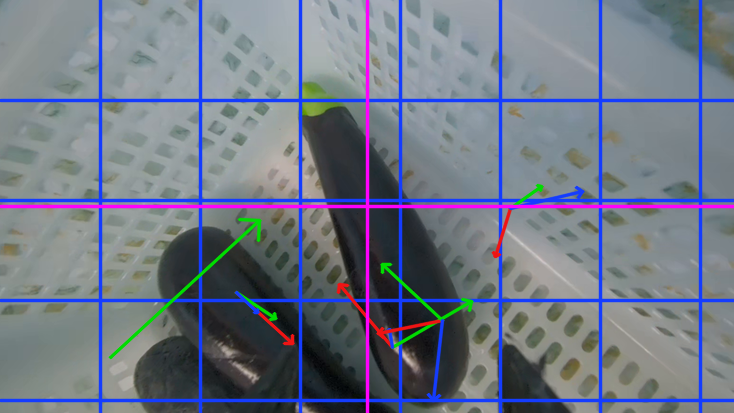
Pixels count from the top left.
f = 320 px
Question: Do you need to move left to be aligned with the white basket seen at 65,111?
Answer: yes

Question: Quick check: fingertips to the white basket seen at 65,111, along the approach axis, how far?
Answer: 2.3 inches

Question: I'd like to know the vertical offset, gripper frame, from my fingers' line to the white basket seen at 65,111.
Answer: up: 2.2 inches

